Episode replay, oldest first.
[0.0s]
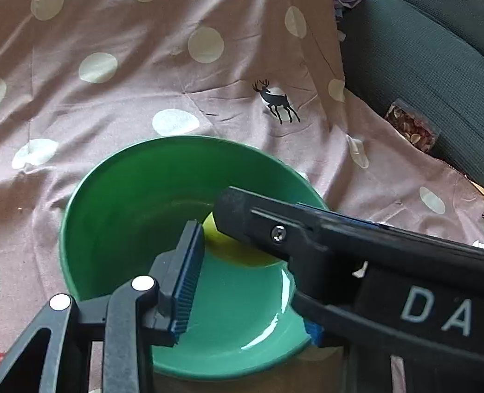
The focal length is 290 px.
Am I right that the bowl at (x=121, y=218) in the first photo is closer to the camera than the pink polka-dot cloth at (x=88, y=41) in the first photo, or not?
Yes.
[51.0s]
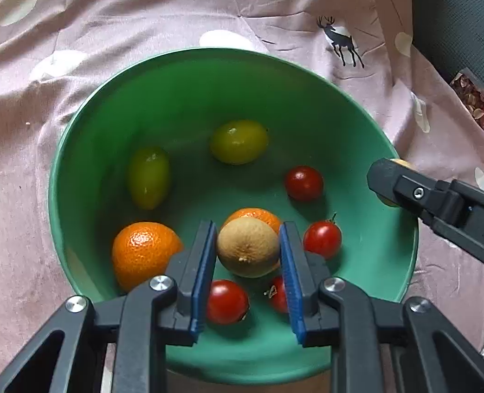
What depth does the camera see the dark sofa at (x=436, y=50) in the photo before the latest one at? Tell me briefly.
51.8cm.
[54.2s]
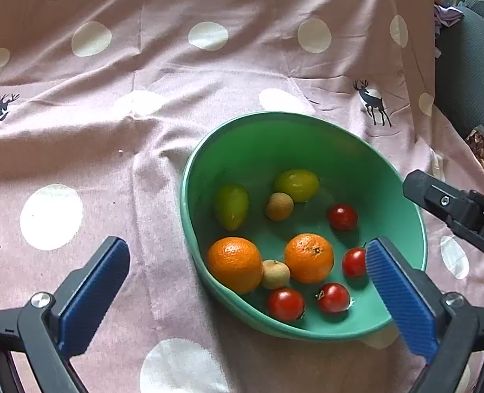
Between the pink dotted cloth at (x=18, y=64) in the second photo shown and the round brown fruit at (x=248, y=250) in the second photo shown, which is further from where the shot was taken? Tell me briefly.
The pink dotted cloth, by depth.
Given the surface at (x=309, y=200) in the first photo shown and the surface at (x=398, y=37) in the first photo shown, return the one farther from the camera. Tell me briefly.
the surface at (x=398, y=37) in the first photo shown
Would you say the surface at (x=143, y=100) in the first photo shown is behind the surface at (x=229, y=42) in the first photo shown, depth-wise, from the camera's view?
No.
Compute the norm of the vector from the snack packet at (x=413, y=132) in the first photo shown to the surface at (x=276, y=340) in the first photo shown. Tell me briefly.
Looks like 50.5cm.
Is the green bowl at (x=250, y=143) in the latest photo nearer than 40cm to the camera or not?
Yes.
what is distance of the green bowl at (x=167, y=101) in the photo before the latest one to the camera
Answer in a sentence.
Its depth is about 19.5cm.
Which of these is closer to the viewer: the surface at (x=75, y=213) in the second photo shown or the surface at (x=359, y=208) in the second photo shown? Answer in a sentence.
That's the surface at (x=75, y=213) in the second photo shown.
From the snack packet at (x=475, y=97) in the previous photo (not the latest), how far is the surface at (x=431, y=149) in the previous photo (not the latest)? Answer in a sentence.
I'd say 18.7cm.
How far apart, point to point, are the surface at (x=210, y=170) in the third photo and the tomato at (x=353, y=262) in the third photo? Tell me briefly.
15.6cm
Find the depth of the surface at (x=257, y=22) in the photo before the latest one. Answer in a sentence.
That's 35.7cm.
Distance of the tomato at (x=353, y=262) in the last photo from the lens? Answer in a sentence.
The depth is 24.7cm.
